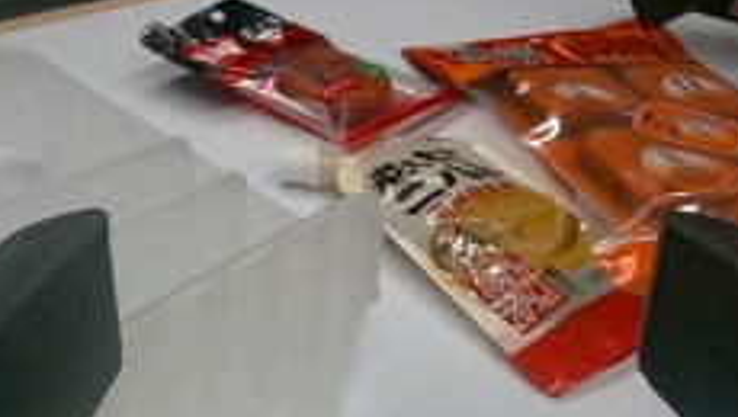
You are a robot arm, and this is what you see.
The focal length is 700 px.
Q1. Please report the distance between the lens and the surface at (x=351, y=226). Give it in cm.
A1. 15.1 cm

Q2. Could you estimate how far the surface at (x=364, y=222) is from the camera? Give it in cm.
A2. 15.4 cm

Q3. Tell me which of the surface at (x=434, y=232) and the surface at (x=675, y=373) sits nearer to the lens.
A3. The surface at (x=675, y=373)

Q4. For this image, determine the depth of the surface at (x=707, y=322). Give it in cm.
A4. 9.1 cm

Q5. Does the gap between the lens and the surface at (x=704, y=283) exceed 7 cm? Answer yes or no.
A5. Yes

